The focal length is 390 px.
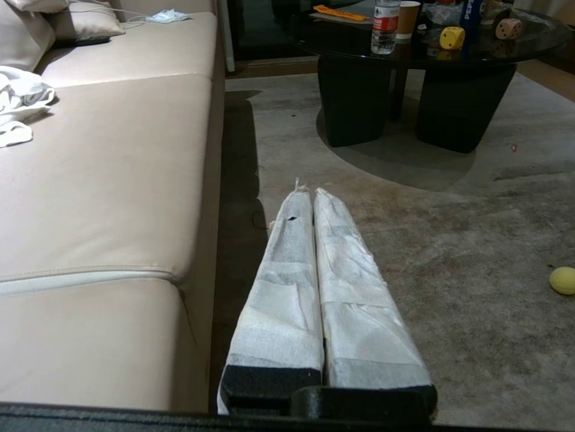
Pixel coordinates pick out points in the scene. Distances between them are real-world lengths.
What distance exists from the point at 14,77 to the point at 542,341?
130.4 centimetres

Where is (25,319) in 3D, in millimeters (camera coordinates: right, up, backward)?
(-281, -111, -400)

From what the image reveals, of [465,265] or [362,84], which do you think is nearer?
[465,265]

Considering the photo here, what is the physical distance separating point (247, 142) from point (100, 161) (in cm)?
103.0

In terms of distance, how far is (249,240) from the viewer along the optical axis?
1.15 m

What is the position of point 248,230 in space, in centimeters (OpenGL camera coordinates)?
(-12.1, -4.6, -118.4)

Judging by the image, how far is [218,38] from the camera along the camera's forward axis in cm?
147.9

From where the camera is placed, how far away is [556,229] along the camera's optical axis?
1155 millimetres

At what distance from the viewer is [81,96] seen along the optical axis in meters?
0.91

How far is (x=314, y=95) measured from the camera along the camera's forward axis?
2.04 m

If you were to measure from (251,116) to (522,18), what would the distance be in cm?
111.1

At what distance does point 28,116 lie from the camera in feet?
2.58

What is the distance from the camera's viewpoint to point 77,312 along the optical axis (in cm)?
40.9

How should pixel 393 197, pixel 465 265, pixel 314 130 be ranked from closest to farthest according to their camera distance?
1. pixel 465 265
2. pixel 393 197
3. pixel 314 130

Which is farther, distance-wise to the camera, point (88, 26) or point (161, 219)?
point (88, 26)

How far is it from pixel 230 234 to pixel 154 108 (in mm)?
460

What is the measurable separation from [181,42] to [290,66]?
4.079 feet

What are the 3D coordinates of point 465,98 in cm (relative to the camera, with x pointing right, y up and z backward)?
(63.1, 41.7, -140.3)

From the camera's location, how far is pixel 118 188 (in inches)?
23.03

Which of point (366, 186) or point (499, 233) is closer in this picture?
point (499, 233)

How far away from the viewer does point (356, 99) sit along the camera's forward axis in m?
1.46

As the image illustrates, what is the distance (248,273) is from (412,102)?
4.267 feet

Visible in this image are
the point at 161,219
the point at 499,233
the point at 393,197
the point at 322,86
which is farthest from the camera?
the point at 322,86
